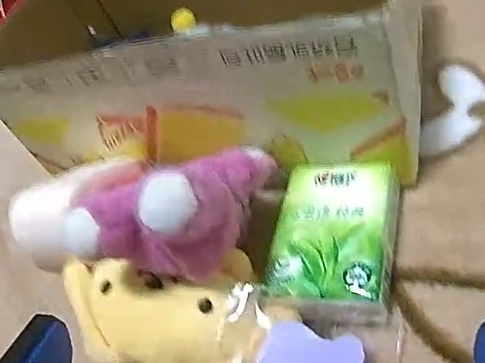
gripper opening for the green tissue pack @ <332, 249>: 5.4 cm
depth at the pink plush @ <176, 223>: 16.9 cm
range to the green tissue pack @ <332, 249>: 21.6 cm
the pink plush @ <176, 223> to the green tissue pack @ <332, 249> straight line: 7.6 cm
